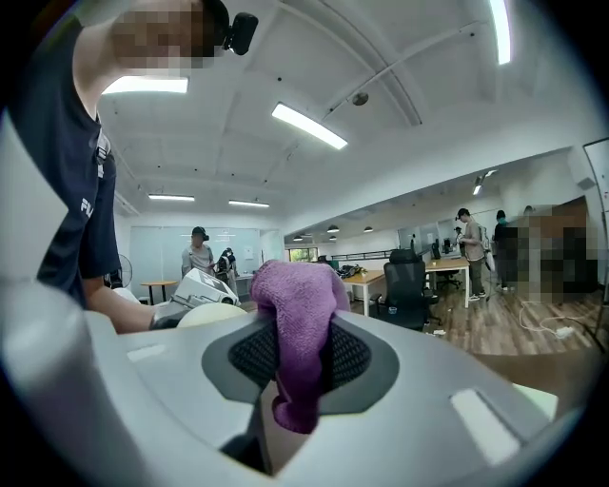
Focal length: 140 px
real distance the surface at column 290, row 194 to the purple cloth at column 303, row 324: 5.8 meters
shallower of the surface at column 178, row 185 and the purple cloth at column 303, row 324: The purple cloth at column 303, row 324
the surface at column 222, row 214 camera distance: 4.6 meters
